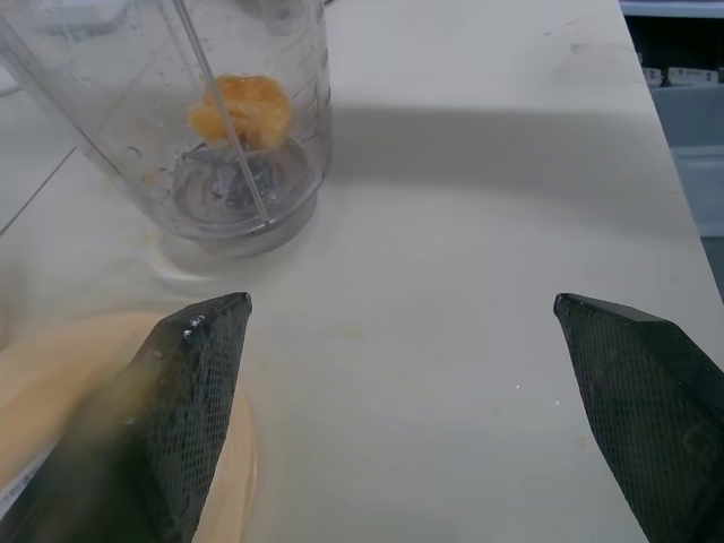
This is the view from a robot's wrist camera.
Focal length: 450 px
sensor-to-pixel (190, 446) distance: 6.6 cm.
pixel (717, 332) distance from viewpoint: 17.7 cm.
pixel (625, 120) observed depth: 26.9 cm.
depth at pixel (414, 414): 17.1 cm.
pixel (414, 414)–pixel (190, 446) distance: 11.8 cm.
